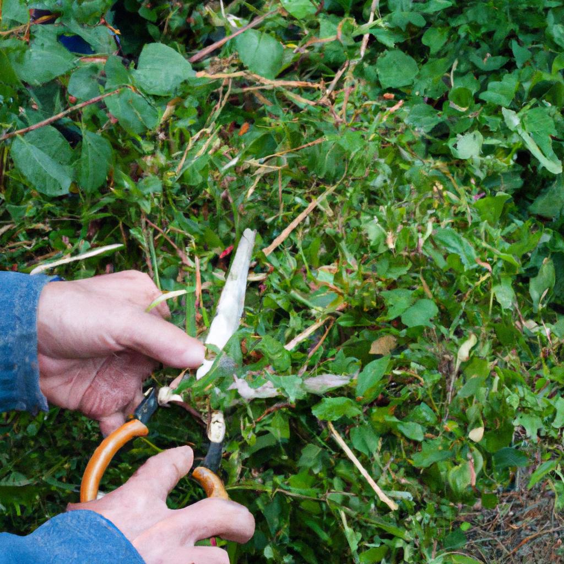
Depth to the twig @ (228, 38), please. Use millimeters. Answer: The camera is 738 mm from the twig @ (228, 38).
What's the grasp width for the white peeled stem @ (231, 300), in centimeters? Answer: About 1.9 cm.
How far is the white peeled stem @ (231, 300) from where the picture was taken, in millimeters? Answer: It's roughly 674 mm from the lens.
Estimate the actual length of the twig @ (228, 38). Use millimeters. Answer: Somewhere around 85 mm.
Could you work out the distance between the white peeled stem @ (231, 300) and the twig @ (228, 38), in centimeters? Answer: Looks like 22.1 cm.
